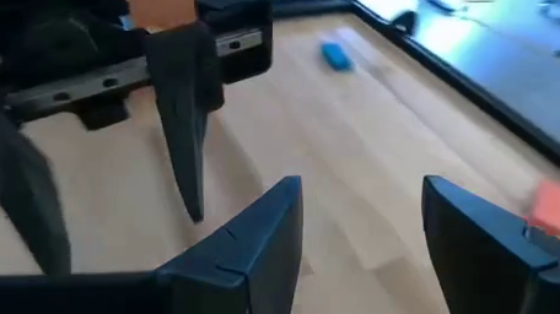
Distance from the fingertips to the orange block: 32.4 centimetres.
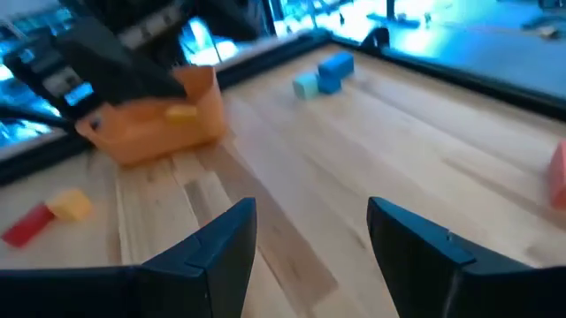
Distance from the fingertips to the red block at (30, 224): 43.0 centimetres.
